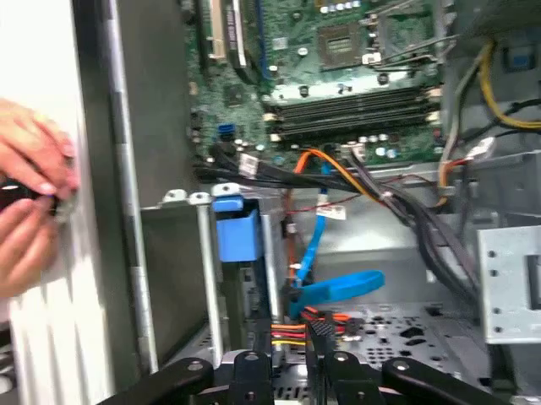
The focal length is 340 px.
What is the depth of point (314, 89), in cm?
33.1
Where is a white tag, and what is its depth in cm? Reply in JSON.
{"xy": [248, 162], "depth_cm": 27.2}
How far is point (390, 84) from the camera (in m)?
0.317
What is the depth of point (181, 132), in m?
0.317
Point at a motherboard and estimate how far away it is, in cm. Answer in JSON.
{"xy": [292, 76], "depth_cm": 33.5}
